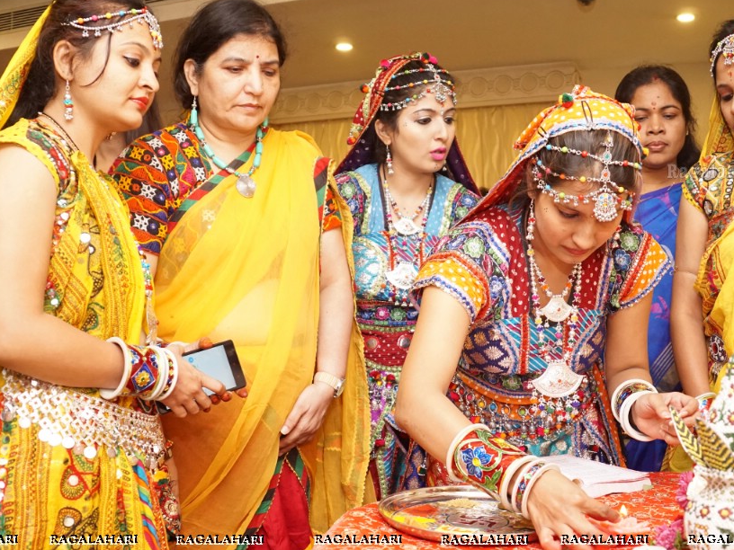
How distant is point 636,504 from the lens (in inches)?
57.9

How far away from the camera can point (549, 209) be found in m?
1.82

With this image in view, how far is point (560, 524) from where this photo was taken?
1255mm

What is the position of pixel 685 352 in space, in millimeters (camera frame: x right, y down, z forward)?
(903, 220, 2356)

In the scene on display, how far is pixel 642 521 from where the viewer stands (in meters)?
1.36

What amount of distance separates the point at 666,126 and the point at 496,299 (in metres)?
1.82

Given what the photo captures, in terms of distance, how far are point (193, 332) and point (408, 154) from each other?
42.6 inches

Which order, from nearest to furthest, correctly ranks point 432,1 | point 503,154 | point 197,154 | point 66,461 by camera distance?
1. point 66,461
2. point 197,154
3. point 432,1
4. point 503,154

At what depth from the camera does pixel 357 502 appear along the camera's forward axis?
2.41 metres

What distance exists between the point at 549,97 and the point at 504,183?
584 centimetres

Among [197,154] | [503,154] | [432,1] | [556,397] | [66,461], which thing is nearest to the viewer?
[66,461]

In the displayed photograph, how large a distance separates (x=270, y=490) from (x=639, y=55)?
5.98 m

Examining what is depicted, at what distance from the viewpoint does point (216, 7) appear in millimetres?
2396

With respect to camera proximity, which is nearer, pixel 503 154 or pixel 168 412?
pixel 168 412

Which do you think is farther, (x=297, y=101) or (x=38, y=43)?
(x=297, y=101)

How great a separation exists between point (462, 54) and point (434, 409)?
19.5 feet

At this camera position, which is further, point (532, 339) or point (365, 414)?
point (365, 414)

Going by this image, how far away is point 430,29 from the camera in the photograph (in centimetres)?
639

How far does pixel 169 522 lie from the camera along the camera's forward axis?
2.05 metres

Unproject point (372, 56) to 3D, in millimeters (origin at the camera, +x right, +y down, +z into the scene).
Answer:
(52, -1834, 7115)

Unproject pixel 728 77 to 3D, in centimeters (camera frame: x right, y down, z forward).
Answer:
(102, -56, 235)

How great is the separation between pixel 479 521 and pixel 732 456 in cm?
52

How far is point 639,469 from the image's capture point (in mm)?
2714
